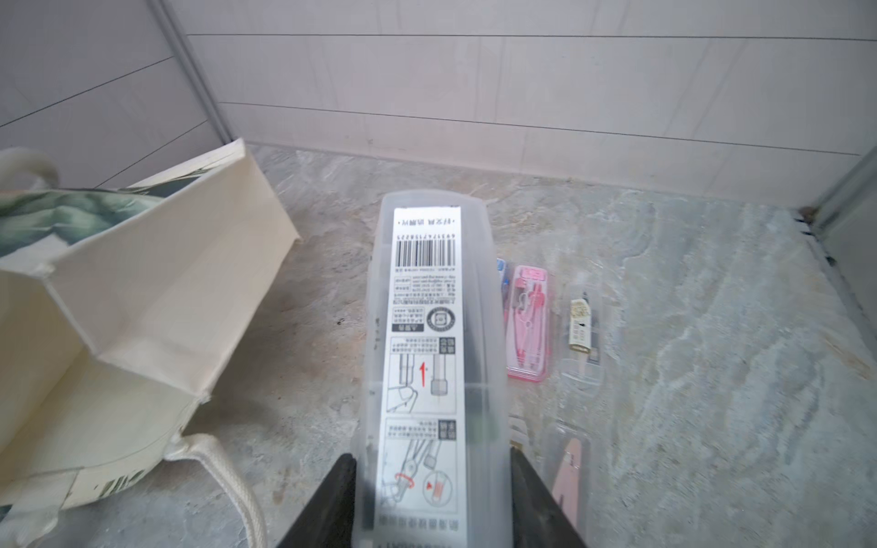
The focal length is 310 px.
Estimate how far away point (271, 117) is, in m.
0.671
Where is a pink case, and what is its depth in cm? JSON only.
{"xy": [526, 322], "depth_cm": 36.0}
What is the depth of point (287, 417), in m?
0.324
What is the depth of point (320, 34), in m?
0.529
